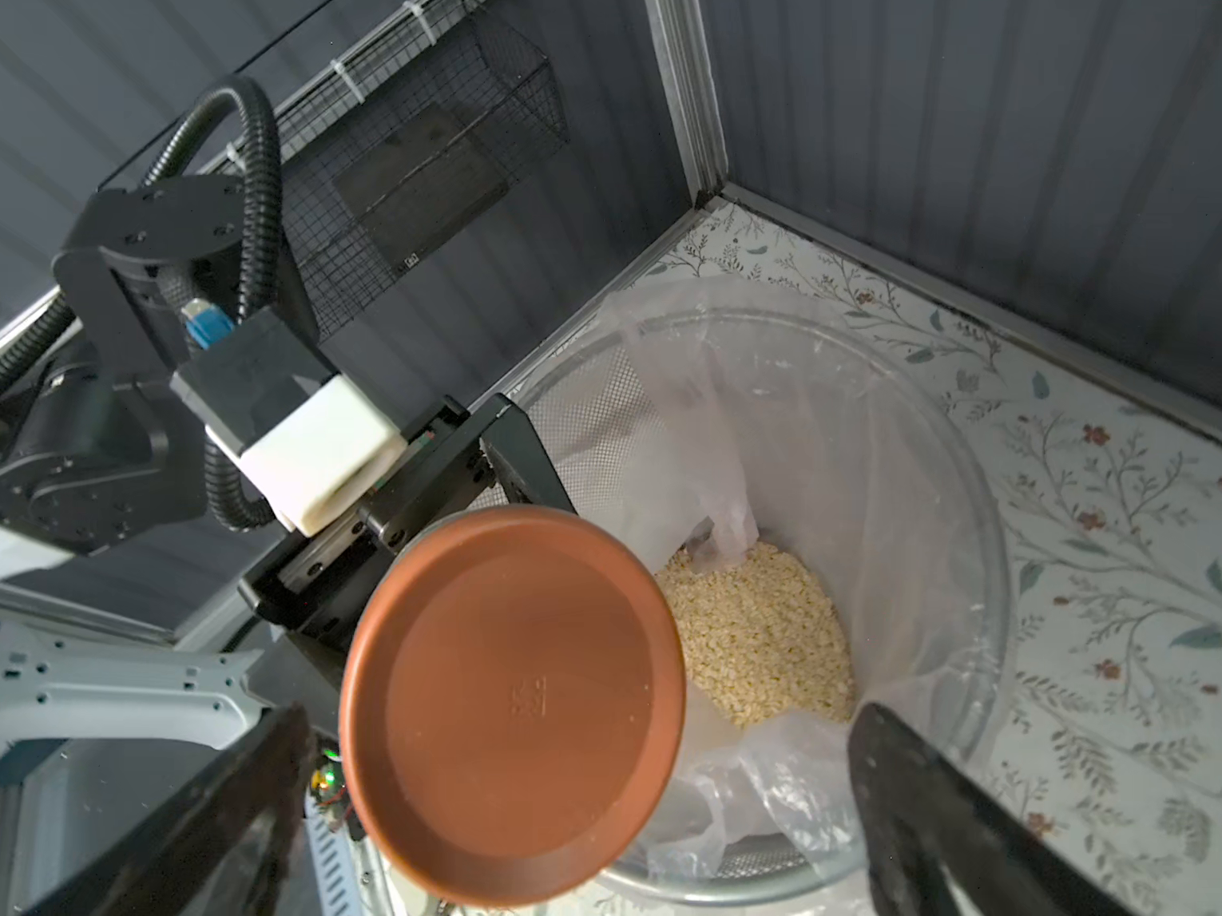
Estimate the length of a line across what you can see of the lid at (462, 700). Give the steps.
True size ≈ 7.7 cm
Endpoints: (343, 687), (680, 726)
Size in pixels = sqrt((680 - 343)^2 + (726 - 687)^2) = 339 px
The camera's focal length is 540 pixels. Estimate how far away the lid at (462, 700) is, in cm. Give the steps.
Depth = focal length * true size / size in pixels = 540 * 7.7 / 339 = 12.3 cm
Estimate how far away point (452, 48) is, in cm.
54.9
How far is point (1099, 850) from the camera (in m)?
0.346
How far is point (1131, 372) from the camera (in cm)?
47.1
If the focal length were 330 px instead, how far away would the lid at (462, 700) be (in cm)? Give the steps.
Depth = focal length * true size / size in pixels = 330 * 7.7 / 339 = 7.5 cm
